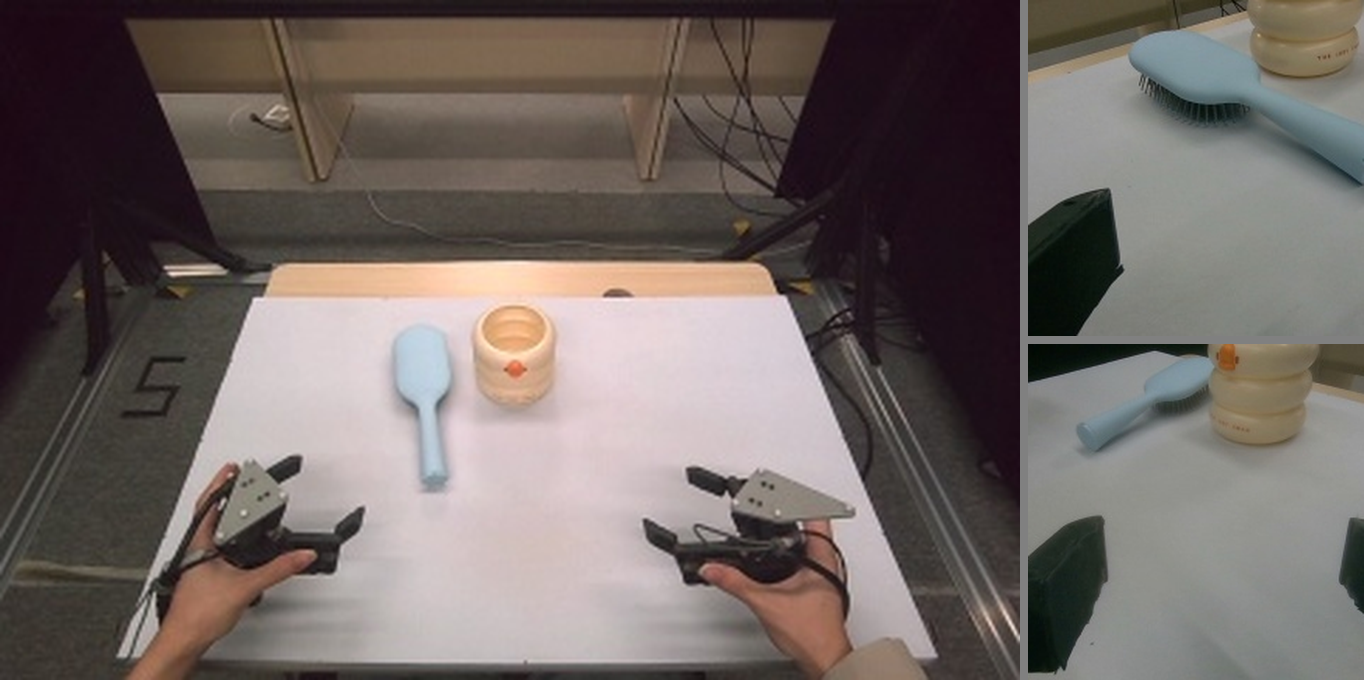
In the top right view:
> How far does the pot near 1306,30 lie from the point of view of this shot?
Looks like 0.27 meters.
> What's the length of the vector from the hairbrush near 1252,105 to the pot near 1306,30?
The distance is about 0.09 meters.
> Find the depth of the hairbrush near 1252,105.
It's about 0.23 meters away.
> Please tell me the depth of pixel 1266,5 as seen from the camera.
I'd estimate 0.28 meters.
